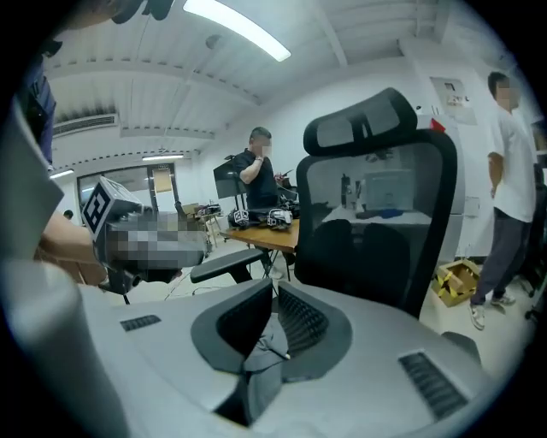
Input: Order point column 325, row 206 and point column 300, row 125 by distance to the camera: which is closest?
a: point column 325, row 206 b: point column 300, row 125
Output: a
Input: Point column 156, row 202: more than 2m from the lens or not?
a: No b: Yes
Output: b
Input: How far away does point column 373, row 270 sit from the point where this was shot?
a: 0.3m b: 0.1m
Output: a
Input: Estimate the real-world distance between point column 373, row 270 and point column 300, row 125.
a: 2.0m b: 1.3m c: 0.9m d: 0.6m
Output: a
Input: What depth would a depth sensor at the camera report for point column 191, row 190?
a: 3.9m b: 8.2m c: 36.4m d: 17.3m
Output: a
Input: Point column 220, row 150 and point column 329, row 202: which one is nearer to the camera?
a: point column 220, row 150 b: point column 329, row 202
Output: b
